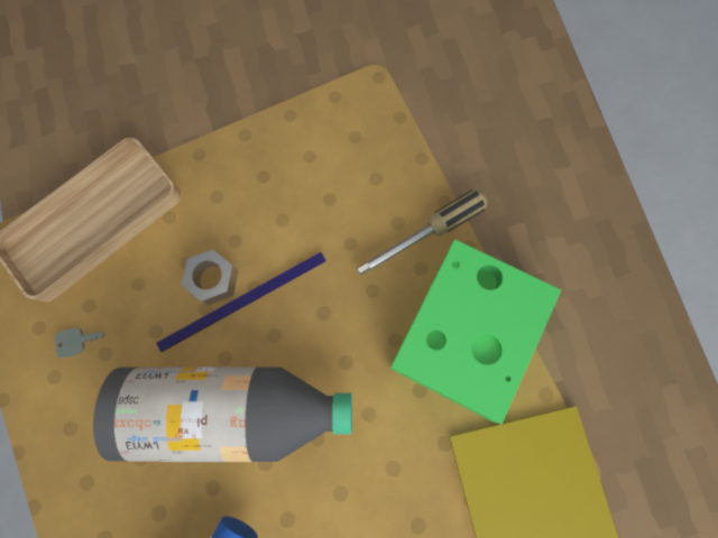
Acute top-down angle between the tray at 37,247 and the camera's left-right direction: 40°
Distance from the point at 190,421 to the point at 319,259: 17cm
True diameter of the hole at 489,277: 2cm
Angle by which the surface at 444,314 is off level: 0°
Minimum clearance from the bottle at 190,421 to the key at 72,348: 5cm
